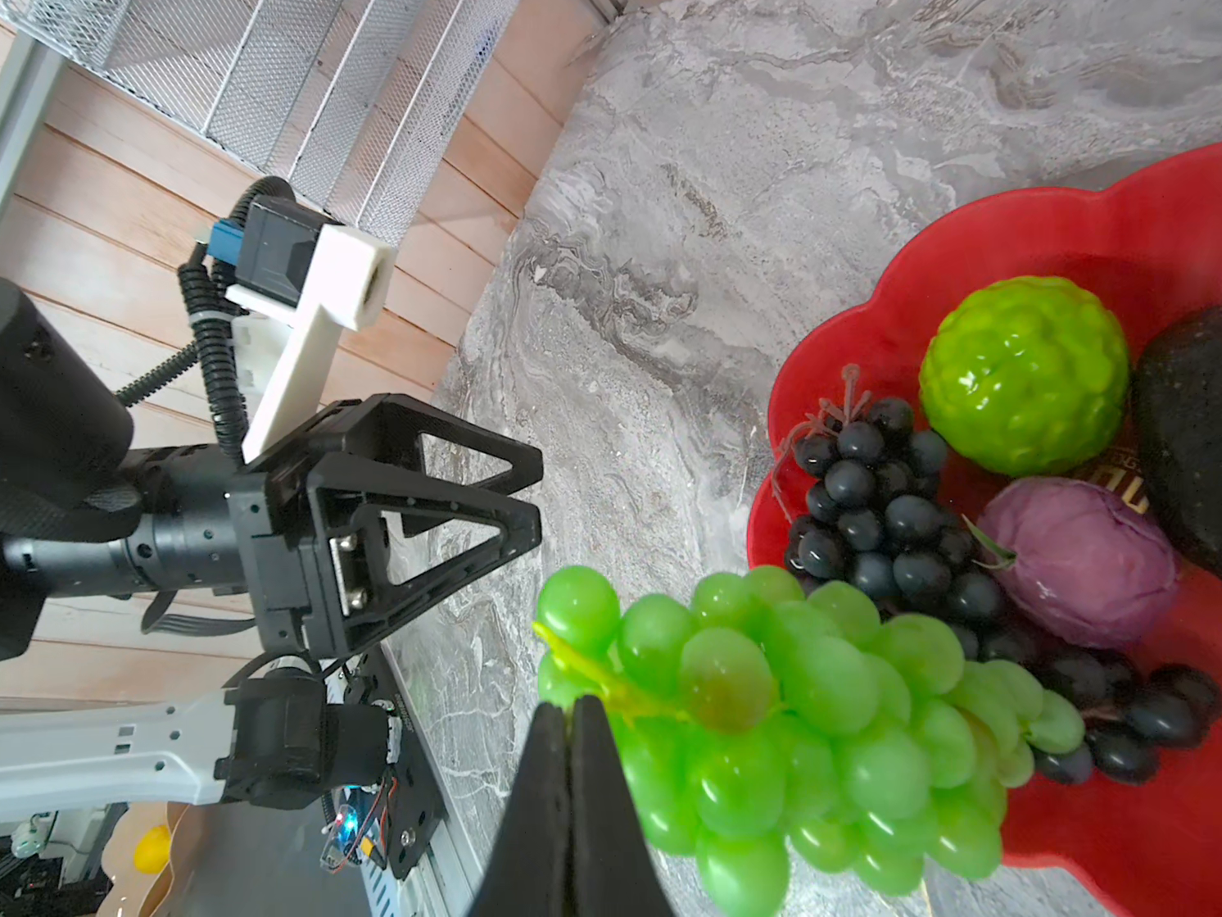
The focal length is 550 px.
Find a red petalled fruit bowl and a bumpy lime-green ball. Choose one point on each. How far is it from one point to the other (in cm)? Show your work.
Red petalled fruit bowl: at (1189, 829), depth ≈ 17.2 cm
Bumpy lime-green ball: at (1025, 358), depth ≈ 19.9 cm
Offset in the image plane ≈ 14.4 cm
Depth offset = 19.9 - 17.2 = 2.7 cm
Straight-line distance = √(offset in the image plane² + depth offset²) = √(14.4² + 2.7²) = 14.7 cm
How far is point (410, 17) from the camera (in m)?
0.57
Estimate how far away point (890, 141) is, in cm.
34.5
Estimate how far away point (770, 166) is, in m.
0.41
